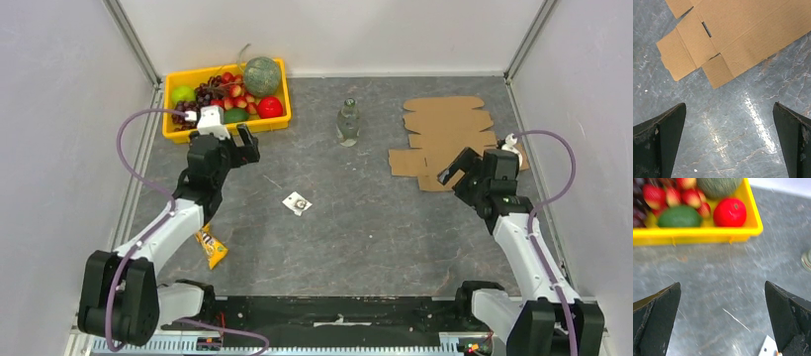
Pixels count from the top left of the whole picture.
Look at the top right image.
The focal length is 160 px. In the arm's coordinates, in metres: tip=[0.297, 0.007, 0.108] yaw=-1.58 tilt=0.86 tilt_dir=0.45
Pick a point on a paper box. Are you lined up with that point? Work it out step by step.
Paper box: pixel (755, 20)
Spot straight below the gripper: (758, 92)
Error right in the picture ≈ -0.004 m
Error up in the picture ≈ 0.103 m
Picture right, in the arm's axes = (cos(yaw), sin(yaw)) = (cos(-1.58), sin(-1.58)) = (-0.009, -1.000)
Picture up, in the arm's axes = (-sin(yaw), cos(yaw)) = (1.000, -0.009)
Move = error right × picture right + error up × picture up = -0.004 × (-0.009, -1.000) + 0.103 × (1.000, -0.009) = (0.103, 0.003) m
Target = tip + move = (0.297, 0.007) + (0.103, 0.003) = (0.400, 0.010) m
Length of the move = √(0.103² + 0.003²) = 0.103 m
Lined up (within 0.02 m)? 0.103 ≥ 0.02, so no
